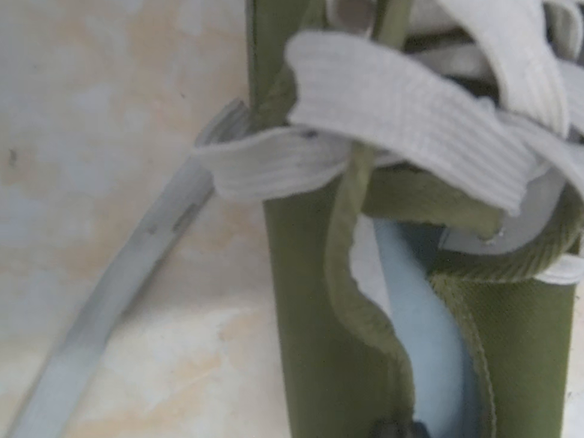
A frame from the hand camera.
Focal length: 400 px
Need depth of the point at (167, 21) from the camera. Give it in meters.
0.127 meters.
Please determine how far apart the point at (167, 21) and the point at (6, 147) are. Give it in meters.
0.054 meters.
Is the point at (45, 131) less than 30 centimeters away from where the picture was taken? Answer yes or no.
Yes.
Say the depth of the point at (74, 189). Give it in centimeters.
13.3 centimeters.
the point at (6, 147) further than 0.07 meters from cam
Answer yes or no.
Yes.
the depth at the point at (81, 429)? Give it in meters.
0.141 meters.
